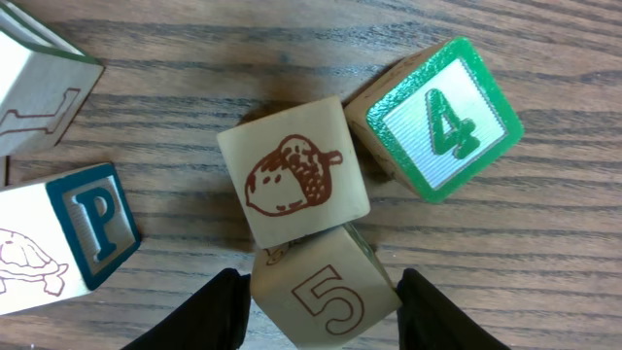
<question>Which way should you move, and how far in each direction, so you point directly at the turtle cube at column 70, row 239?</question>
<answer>5.8 centimeters to the left, then 2.5 centimeters up.</answer>
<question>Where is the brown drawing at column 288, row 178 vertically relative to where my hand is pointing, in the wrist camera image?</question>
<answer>3.9 centimeters up.</answer>
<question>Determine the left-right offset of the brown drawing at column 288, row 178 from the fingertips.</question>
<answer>0.5 centimeters to the left.</answer>
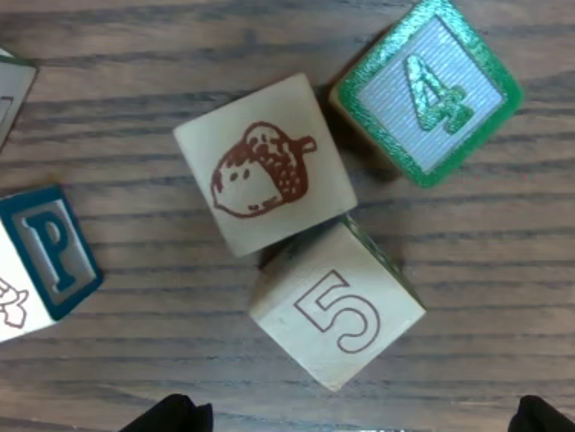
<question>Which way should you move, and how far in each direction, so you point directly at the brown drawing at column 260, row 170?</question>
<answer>1.6 centimeters to the left, then 4.1 centimeters up.</answer>
